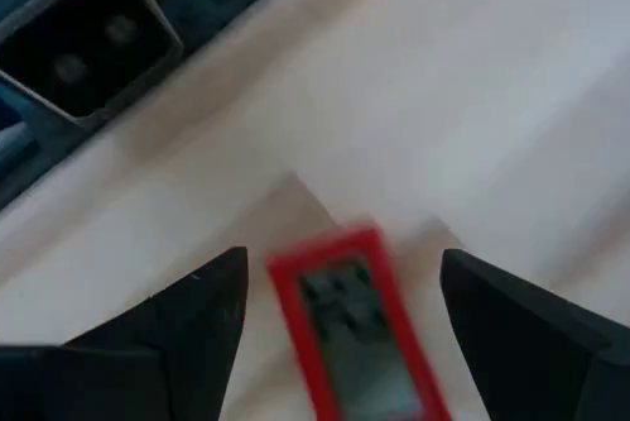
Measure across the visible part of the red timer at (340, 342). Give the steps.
Real size ≈ 3.2 cm
Opposite edges: (298, 356), (408, 320)
Size in pixels = √((408 - 298)² + (356 - 320)²) = 116 px
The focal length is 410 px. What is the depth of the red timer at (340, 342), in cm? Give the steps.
Depth = focal length · real size / size in pixels = 410 · 3.2 / 116 = 11.3 cm
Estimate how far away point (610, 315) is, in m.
0.122
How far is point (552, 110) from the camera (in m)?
0.133
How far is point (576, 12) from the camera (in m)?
0.138
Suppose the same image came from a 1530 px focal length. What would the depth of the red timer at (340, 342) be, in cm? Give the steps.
Depth = focal length · real size / size in pixels = 1530 · 3.2 / 116 = 42.2 cm
